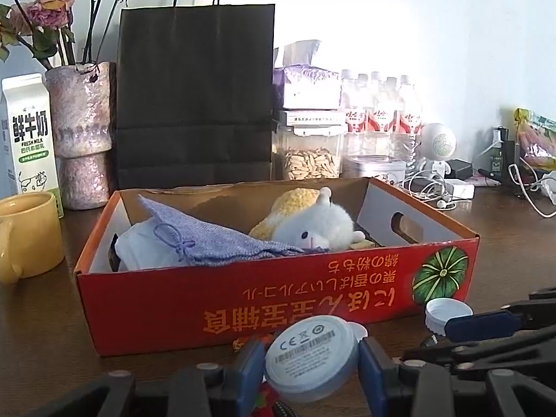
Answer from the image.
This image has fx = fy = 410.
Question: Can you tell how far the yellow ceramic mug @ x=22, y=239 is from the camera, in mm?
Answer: Approximately 353 millimeters

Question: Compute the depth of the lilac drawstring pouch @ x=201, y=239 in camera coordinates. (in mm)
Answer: Approximately 278 millimeters

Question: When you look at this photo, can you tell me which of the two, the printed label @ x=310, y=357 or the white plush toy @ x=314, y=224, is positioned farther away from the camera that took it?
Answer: The white plush toy

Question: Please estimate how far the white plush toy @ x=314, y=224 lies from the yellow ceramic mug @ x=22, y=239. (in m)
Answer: Approximately 0.312 meters

